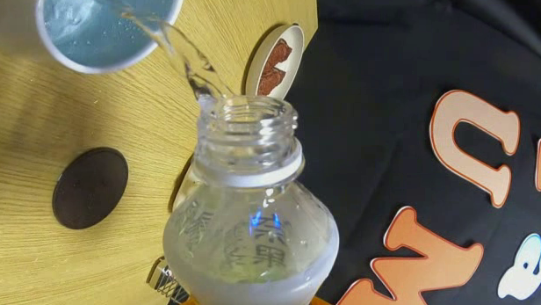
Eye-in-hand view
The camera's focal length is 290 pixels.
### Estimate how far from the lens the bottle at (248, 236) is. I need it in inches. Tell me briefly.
Depth: 3.1 inches.

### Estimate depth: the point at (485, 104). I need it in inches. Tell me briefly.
Estimated at 25.9 inches.

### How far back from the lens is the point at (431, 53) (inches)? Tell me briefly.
28.2 inches.

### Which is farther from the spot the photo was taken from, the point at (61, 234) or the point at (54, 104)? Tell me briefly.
My answer is the point at (61, 234).

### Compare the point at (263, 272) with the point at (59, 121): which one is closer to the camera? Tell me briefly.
That's the point at (263, 272).

